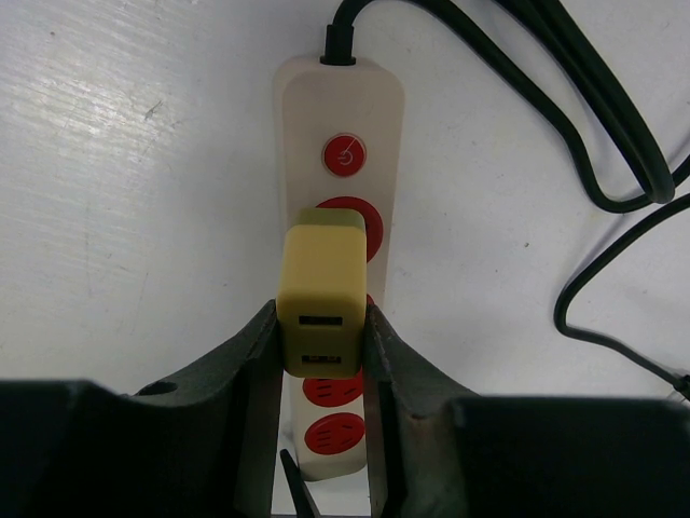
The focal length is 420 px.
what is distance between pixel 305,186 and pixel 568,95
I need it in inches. Estimated: 5.5 inches.
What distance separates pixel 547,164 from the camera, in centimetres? Pixel 547,164 sits about 22.1 centimetres away.
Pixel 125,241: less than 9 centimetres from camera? Nope.
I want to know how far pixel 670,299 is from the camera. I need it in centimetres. The camera is 31.1 centimetres from pixel 670,299.
